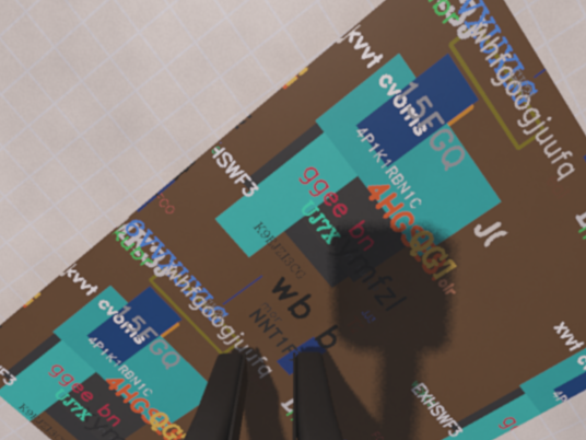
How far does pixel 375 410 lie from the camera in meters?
0.175

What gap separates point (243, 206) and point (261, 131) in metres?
0.025

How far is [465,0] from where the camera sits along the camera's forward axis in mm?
129

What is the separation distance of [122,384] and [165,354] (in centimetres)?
2.3

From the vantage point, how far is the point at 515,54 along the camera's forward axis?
133 mm

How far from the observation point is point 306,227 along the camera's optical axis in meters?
0.152

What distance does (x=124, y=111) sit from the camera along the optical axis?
15.6cm

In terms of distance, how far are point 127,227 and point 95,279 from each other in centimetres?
2.4

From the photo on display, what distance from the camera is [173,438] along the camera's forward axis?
18.2cm

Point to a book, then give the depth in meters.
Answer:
(353, 254), 0.155 meters

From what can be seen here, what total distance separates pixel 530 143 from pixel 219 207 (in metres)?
0.099

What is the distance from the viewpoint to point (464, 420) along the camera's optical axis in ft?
0.573

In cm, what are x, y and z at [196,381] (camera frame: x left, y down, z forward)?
(3.7, 6.1, 17.3)

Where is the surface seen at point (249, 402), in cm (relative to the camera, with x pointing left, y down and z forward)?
(1.7, 7.0, 17.5)

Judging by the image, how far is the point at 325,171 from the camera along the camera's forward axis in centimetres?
14.6
